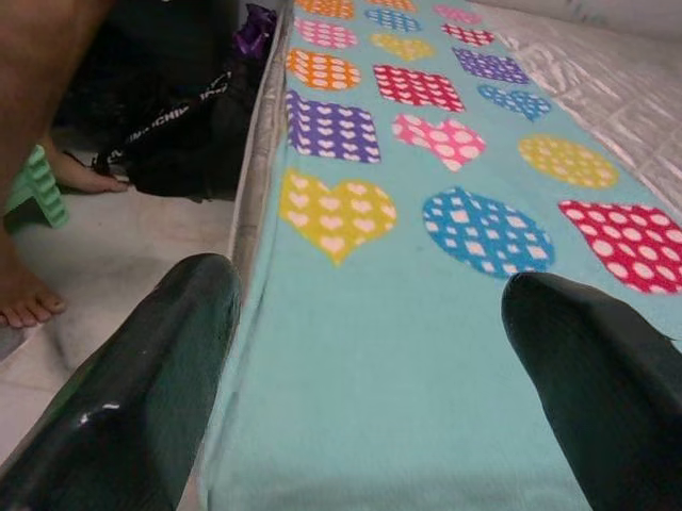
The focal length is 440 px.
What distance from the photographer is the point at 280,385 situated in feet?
0.851

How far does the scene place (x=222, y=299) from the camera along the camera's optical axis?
0.089 meters

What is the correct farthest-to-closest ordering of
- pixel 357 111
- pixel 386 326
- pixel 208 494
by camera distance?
pixel 357 111, pixel 386 326, pixel 208 494

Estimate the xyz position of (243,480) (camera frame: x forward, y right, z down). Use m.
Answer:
(0.221, -0.053, 0.116)

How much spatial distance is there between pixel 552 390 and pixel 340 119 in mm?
508

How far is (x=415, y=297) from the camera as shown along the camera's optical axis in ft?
1.111

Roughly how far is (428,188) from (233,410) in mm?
314

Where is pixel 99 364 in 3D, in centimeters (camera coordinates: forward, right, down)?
(6.1, -3.5, 1.5)

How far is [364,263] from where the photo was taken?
1.170 feet

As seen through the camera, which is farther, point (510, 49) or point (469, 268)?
point (510, 49)

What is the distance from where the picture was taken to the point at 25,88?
445 millimetres

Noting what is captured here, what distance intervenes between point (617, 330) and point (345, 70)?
0.674 meters

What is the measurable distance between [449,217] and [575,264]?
12.6 centimetres

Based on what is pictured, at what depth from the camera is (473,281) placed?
0.365 metres

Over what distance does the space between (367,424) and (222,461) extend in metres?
0.082

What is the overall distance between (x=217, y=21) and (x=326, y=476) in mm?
1046

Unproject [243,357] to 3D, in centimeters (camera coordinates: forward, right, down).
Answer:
(26.8, -6.4, 6.4)

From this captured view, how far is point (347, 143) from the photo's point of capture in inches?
20.04

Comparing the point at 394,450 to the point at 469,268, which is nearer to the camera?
the point at 394,450

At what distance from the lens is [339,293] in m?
0.327

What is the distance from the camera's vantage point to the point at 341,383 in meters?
0.269

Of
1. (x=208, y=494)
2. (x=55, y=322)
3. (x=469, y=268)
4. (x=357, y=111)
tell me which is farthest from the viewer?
(x=55, y=322)

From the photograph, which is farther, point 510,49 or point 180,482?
point 510,49
